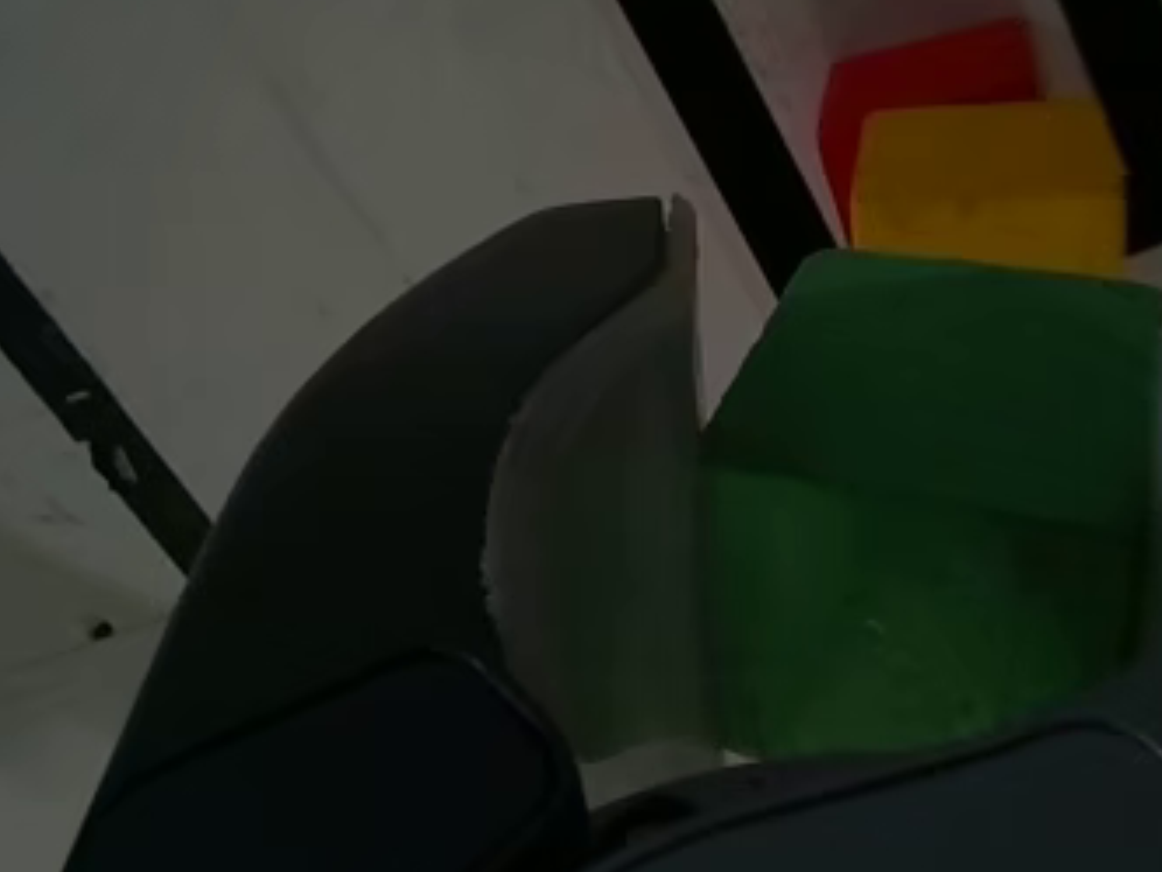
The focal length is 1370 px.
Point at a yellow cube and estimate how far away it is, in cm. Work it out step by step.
Pixel: (971, 183)
Opposite edges: (858, 165), (1123, 191)
Size in pixels = √((1123 − 858)² + (191 − 165)²) = 266 px
True size ≈ 4.0 cm
Depth = focal length × true size ÷ size in pixels = 1370 × 4.0 ÷ 266 = 20.6 cm
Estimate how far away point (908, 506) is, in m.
0.11
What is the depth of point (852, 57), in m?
0.28
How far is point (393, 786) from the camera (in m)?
0.07
